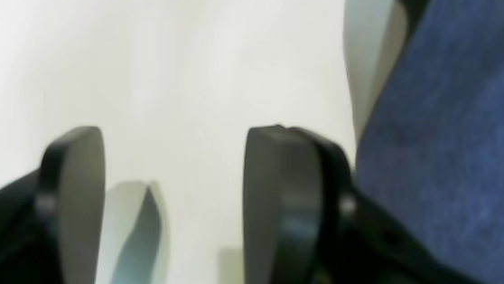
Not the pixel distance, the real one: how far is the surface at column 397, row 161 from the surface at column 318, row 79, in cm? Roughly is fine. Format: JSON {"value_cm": 4}
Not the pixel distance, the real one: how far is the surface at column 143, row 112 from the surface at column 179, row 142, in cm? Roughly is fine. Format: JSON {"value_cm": 2}
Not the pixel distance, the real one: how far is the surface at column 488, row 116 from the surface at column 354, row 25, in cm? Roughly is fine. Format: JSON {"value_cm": 6}
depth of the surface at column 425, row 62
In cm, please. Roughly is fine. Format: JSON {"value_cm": 19}
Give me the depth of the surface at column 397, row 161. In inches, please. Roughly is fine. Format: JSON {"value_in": 8}
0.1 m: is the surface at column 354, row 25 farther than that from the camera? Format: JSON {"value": true}
